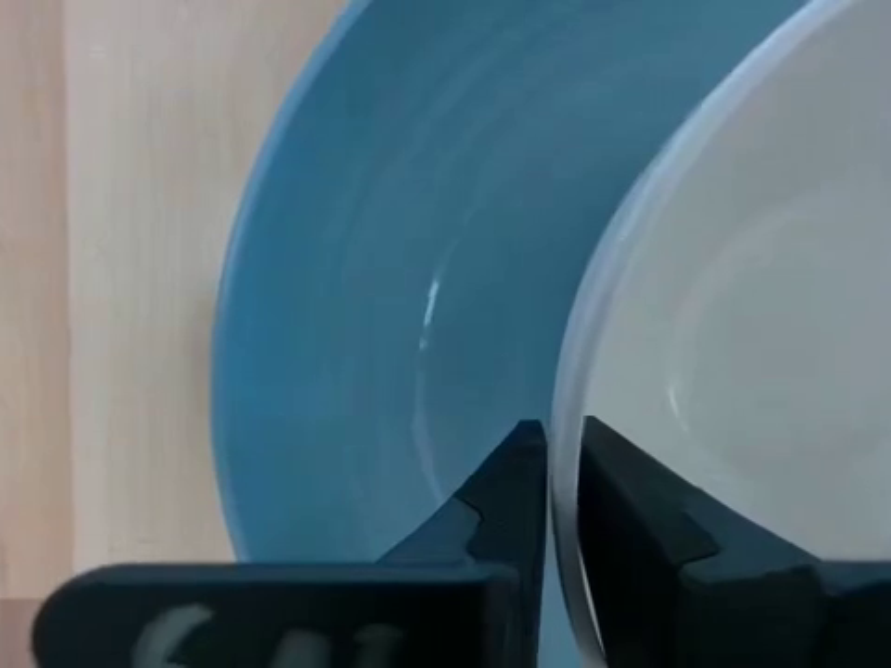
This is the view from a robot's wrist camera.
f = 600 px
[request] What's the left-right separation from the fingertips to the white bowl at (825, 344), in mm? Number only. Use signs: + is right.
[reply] +58
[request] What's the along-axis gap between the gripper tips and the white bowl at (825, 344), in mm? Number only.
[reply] 22
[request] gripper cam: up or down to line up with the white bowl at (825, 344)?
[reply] up
